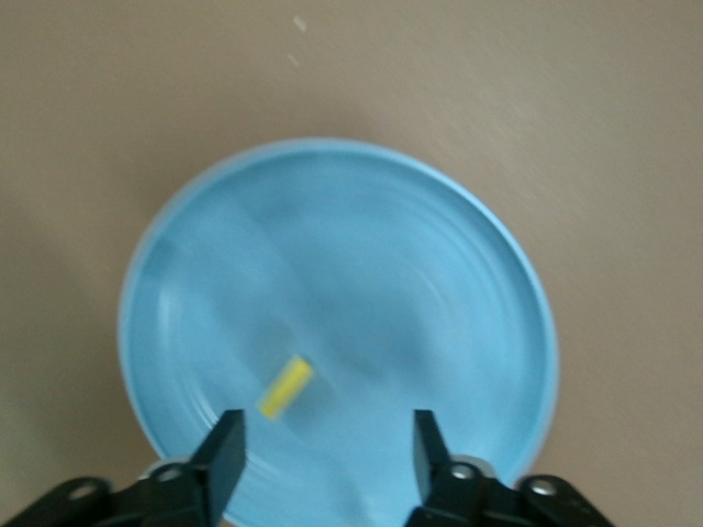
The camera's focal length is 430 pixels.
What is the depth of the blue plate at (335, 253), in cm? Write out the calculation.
Actual span ~ 19.7 cm
Edge pixels: (119, 333), (554, 333)
Apparent span = 554 - 119 = 435 px
Depth = focal length * actual span / apparent span = 430 * 19.7 / 435 = 19.5 cm
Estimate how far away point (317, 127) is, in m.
0.195
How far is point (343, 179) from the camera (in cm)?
18.8
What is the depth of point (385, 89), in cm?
18.8
